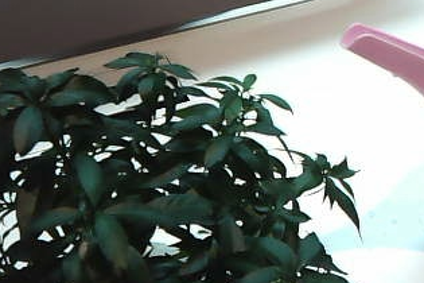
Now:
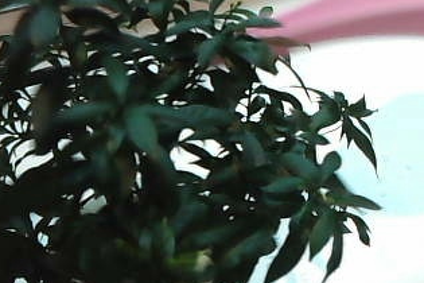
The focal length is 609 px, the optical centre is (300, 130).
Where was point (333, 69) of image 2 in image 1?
[318, 125]
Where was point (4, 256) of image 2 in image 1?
out of view
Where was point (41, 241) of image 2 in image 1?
out of view
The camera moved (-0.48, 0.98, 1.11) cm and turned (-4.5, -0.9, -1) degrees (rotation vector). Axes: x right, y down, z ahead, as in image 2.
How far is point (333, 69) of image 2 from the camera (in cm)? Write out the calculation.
Match in image 1: (318, 125)
Lens distortion: small
With the camera's turn undone = (318, 125) rotated by (4.5, 0.9, 1) degrees = (328, 77)
Parallax in y = 77 − 69 = 8 px, too small to triangulate
Depth by eye ≈ 70.8 cm
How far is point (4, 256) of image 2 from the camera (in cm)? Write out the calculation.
Match in image 1: out of view, so can't triangulate
Depth by eye ≈ 28.4 cm
